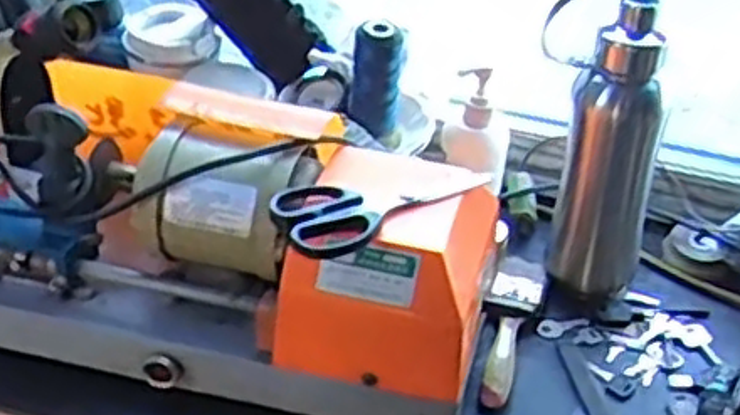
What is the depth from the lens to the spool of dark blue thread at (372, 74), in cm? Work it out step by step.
Edges: (388, 20), (373, 138)
Actual size parallel to the image plane ≈ 10.5 cm
Size in the image = √((388 - 373)² + (138 - 20)²) = 119 px
Focal length ≈ 980 px
Distance from the camera = focal length · actual size / size in the image = 980 · 10.5 / 119 = 86.5 cm
